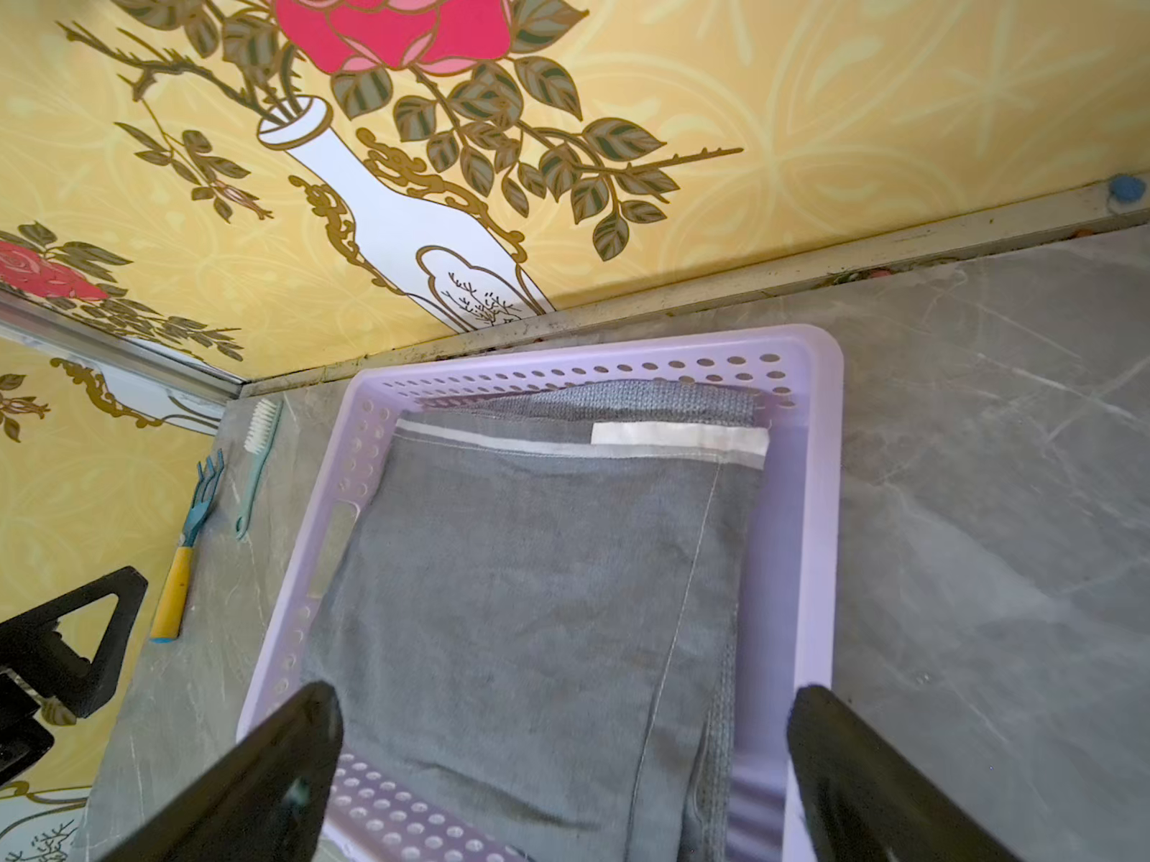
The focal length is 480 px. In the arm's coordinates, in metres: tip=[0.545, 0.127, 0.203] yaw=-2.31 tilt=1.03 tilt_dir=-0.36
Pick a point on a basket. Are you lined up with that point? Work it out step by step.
Basket: at (384, 824)
Spot straight below the gripper: (751, 699)
Gap right in the image ≈ -0.178 m
Gap up in the image ≈ -0.057 m
Image right, in the arm's axes = (cos(yaw), sin(yaw)) = (cos(-2.31), sin(-2.31)) = (-0.674, -0.739)
Image up, in the arm's axes = (-sin(yaw), cos(yaw)) = (0.739, -0.674)
Move = gap right × image right + gap up × image up = -0.178 × (-0.674, -0.739) + (-0.057) × (0.739, -0.674) = (0.078, 0.170) m
Target = tip + move = (0.545, 0.127) + (0.078, 0.170) = (0.623, 0.297) m
Length of the move = √(0.078² + 0.170²) = 0.187 m
Lined up (within 0.02 m)? 0.187 ≥ 0.02, so no
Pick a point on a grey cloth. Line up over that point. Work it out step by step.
Grey cloth: at (523, 626)
Spot straight below the gripper: (751, 699)
Gap right in the image ≈ -0.104 m
Gap up in the image ≈ 0.031 m
Image right, in the arm's axes = (cos(yaw), sin(yaw)) = (cos(-2.31), sin(-2.31)) = (-0.674, -0.739)
Image up, in the arm's axes = (-sin(yaw), cos(yaw)) = (0.739, -0.674)
Move = gap right × image right + gap up × image up = -0.104 × (-0.674, -0.739) + 0.031 × (0.739, -0.674) = (0.093, 0.056) m
Target = tip + move = (0.545, 0.127) + (0.093, 0.056) = (0.638, 0.183) m
Length of the move = √(0.093² + 0.056²) = 0.109 m
Lined up before moving (within 0.02 m)? 0.109 ≥ 0.02, so no
